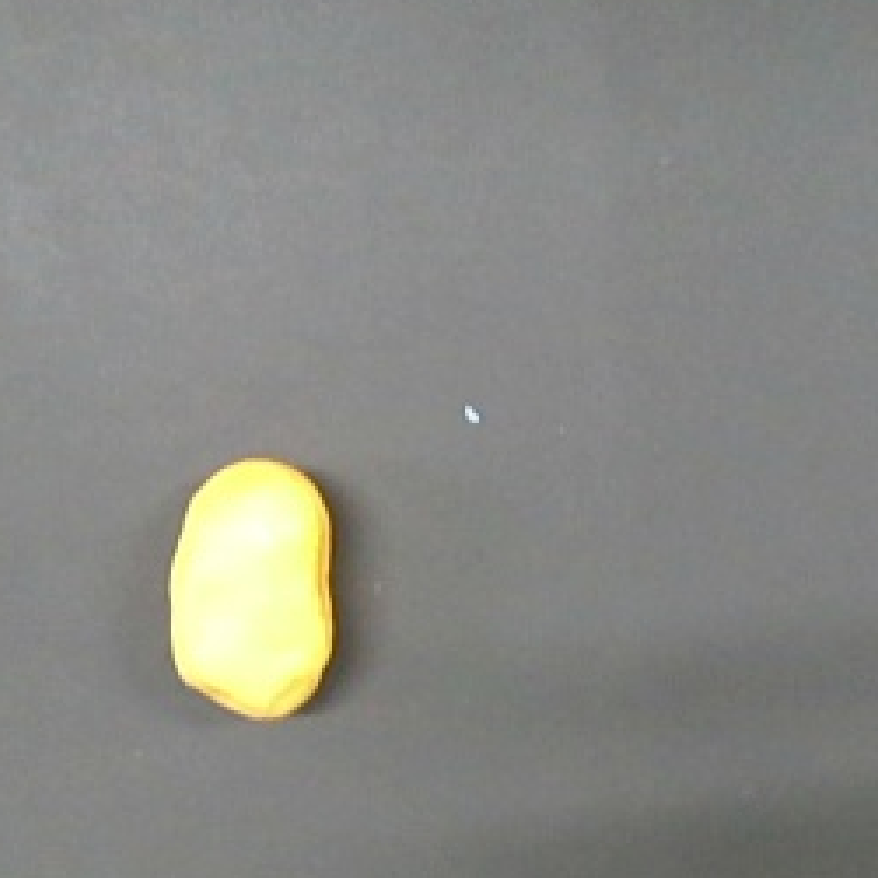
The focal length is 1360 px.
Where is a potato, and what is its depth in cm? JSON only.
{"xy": [257, 627], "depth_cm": 47.8}
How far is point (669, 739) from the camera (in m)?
0.54
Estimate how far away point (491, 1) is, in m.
0.48
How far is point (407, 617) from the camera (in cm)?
52.9
